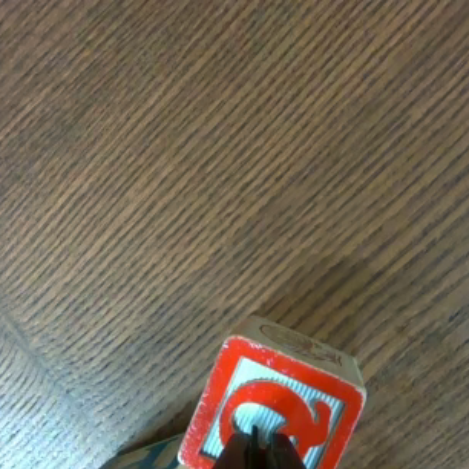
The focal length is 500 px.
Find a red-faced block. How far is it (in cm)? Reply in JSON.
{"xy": [284, 388], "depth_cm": 9.7}
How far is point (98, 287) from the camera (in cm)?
13.2
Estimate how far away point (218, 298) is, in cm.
12.8
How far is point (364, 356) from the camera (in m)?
0.12
